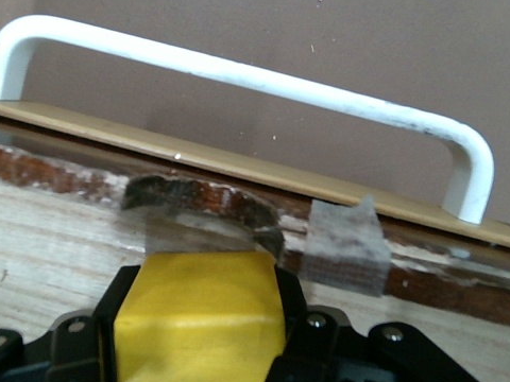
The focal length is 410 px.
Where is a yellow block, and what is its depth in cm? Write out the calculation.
Pixel: (200, 323)
Edges: (116, 319), (283, 319)
Apparent span = 283 − 116 = 167 px
Physical span ≈ 4.5 cm
Distance from the camera = focal length × physical span ÷ apparent span = 410 × 4.5 ÷ 167 = 11.0 cm
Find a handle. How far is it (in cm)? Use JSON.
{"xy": [15, 42], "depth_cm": 12.6}
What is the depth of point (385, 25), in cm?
26.9
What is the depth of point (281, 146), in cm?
27.9
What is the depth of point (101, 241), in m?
0.17
